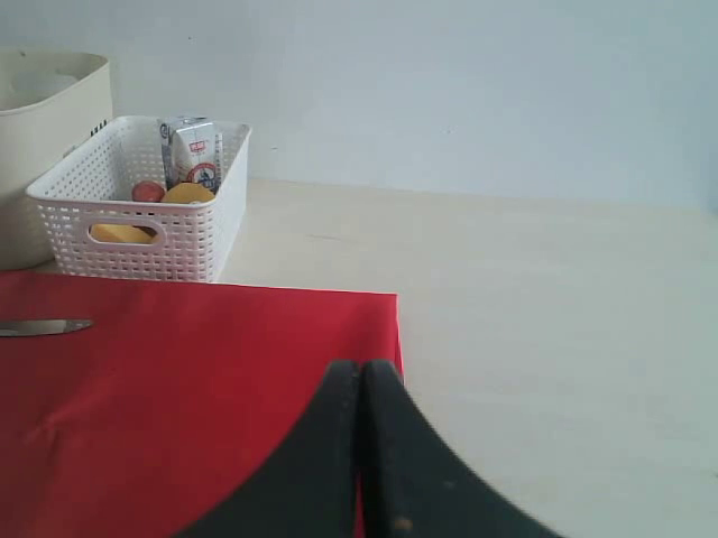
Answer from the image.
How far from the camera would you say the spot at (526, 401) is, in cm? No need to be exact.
Approx. 40 centimetres
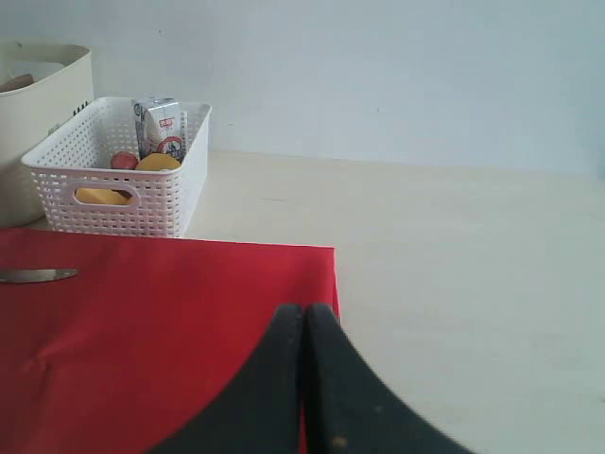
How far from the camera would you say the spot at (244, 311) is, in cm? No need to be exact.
Approx. 39 centimetres
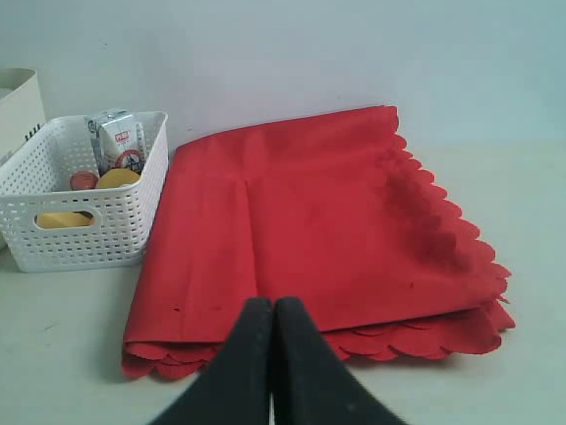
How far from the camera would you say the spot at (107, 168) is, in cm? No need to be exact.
Approx. 57 centimetres
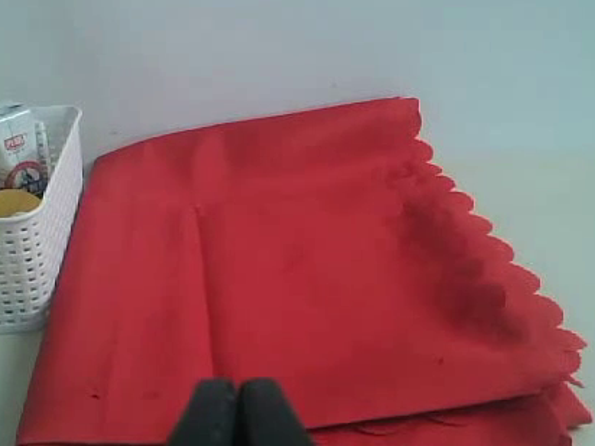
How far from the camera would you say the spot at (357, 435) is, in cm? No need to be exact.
Approx. 37 centimetres
